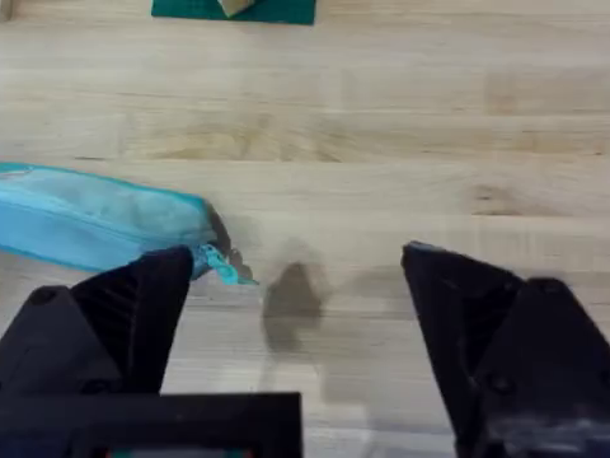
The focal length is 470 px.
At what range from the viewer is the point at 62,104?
17.38 inches

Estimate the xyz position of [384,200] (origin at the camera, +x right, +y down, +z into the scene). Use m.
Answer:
(0.069, -0.025, 0.408)

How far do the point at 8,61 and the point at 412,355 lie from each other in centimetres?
47.4

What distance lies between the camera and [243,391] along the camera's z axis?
390 mm

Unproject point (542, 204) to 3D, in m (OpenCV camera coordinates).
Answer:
(0.201, -0.021, 0.400)

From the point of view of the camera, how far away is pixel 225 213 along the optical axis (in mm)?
415

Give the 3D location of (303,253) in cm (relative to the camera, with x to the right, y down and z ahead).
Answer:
(-0.2, 2.1, 40.5)

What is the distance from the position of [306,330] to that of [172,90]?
0.255 meters

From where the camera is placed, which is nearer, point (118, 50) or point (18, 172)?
point (18, 172)

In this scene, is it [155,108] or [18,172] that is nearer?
[18,172]

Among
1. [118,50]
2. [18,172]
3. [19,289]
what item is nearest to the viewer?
[18,172]

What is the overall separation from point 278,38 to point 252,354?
29.1 cm

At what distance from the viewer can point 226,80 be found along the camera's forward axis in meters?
0.435

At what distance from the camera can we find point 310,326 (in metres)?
0.395

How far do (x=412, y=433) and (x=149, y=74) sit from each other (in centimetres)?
39.7

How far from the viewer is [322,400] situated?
38.5 centimetres

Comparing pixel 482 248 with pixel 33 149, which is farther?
pixel 33 149

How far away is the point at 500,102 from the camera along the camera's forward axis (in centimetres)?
41.6

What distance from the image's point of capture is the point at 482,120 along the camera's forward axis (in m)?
0.415

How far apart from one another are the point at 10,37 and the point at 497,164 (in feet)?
1.592

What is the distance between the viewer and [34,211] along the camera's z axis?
1.082ft

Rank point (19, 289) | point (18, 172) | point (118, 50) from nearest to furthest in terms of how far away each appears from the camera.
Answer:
1. point (18, 172)
2. point (19, 289)
3. point (118, 50)

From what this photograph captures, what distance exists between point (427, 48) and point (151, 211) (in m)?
0.286
